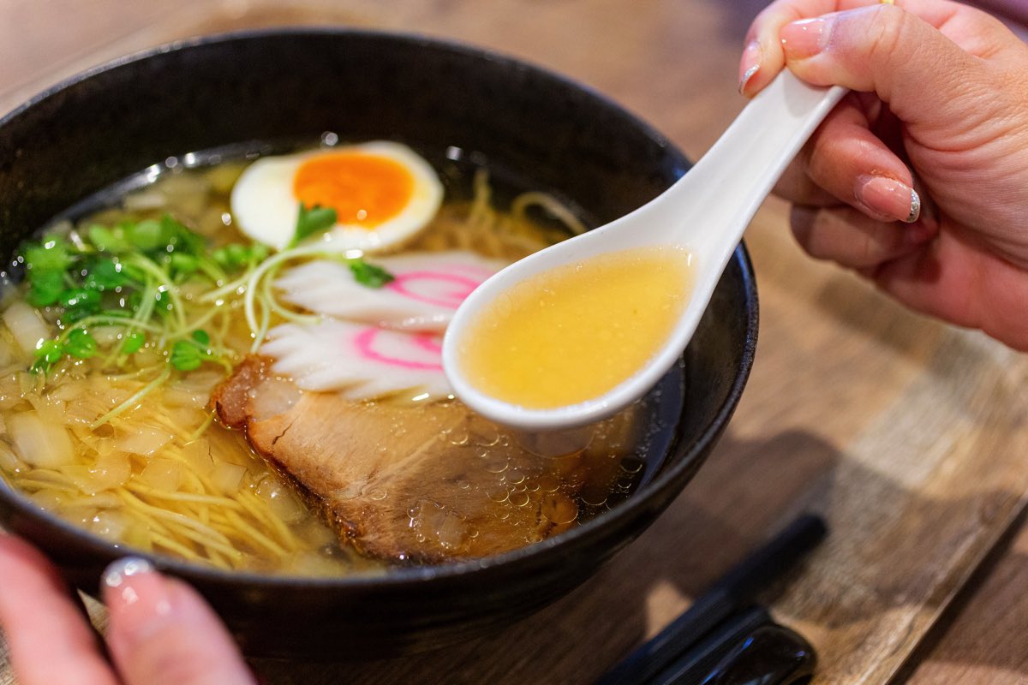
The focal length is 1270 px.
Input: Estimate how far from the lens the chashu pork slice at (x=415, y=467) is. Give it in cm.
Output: 26 centimetres
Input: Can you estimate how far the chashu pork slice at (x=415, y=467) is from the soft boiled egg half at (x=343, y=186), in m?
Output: 0.10 metres
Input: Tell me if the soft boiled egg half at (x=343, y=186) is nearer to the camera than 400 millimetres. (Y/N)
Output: Y
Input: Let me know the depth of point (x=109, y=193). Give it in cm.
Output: 33 centimetres
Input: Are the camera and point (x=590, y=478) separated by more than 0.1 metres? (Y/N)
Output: Y
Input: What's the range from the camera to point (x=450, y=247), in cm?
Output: 33 centimetres
